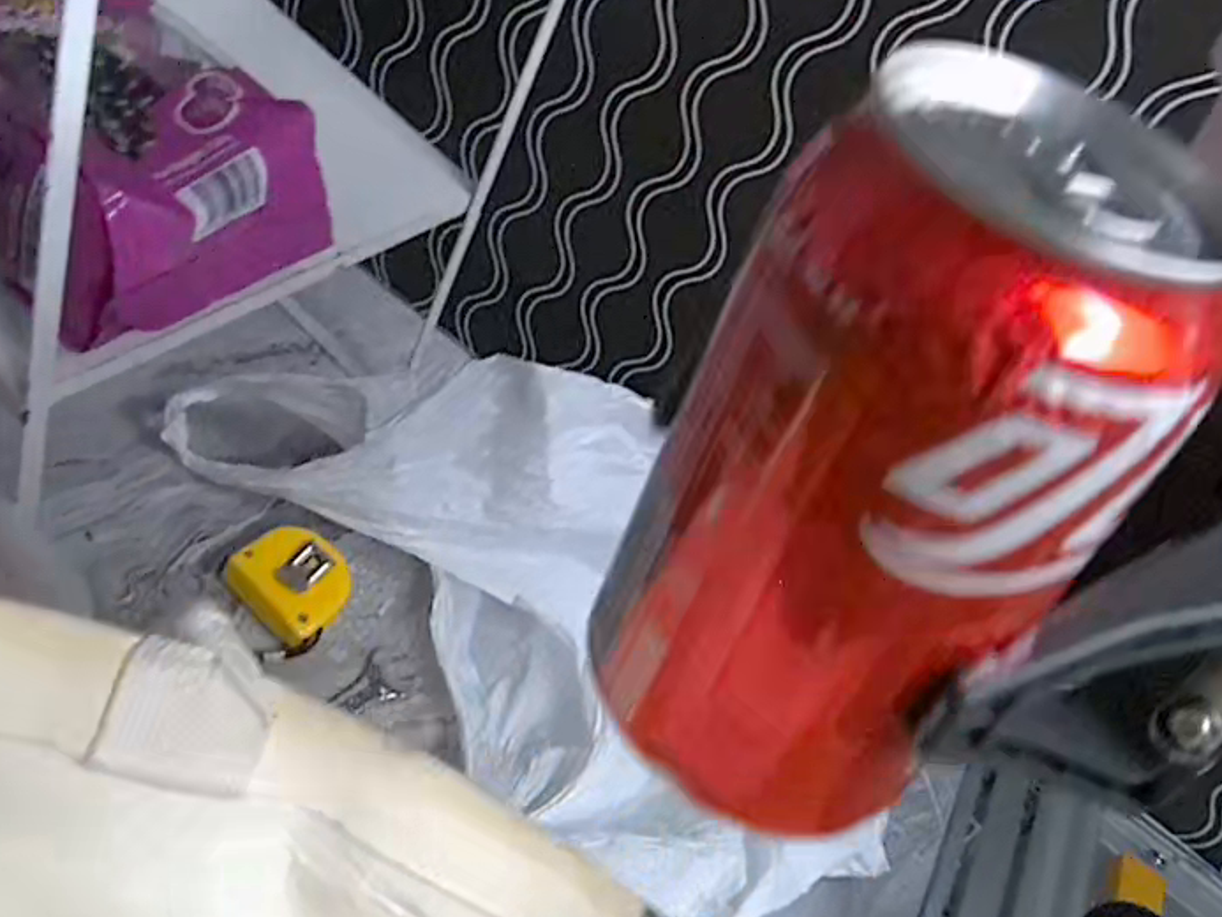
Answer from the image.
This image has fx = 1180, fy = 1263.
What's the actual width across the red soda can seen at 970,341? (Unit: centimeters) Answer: 5.9 centimeters
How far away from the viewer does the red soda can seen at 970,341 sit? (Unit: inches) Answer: 5.7 inches
